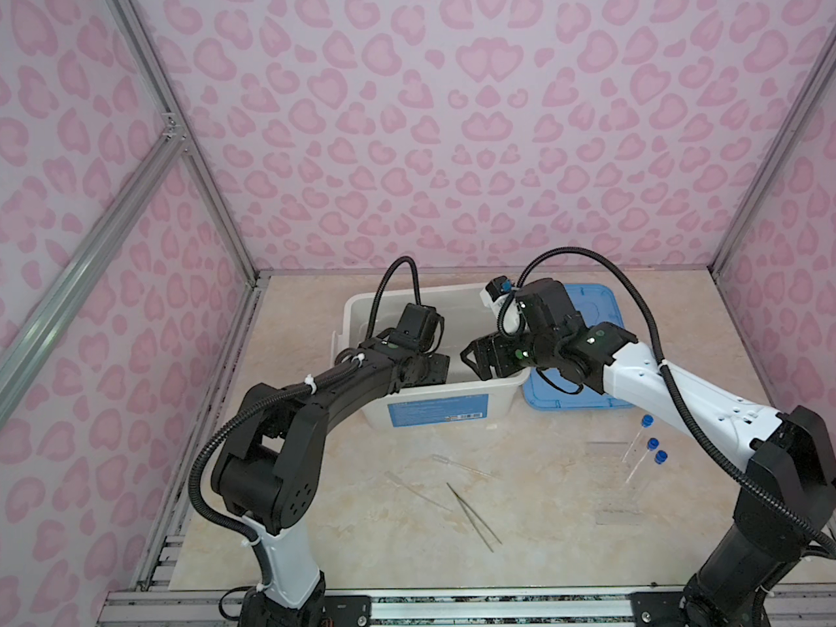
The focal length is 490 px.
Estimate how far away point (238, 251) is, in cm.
118.6
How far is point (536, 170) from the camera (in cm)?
105.7
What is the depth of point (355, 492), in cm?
88.6
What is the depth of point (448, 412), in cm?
91.7
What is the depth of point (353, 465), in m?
0.918
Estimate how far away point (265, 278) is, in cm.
124.6
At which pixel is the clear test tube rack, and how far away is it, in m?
(628, 507), 0.858 m
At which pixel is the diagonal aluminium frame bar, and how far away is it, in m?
(104, 235), 0.737 m
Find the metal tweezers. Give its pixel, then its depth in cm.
(462, 502), 86.8 cm
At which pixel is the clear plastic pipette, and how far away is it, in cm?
(437, 457), 92.3 cm
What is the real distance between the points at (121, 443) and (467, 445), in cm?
59.4
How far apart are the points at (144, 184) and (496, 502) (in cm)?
81.3
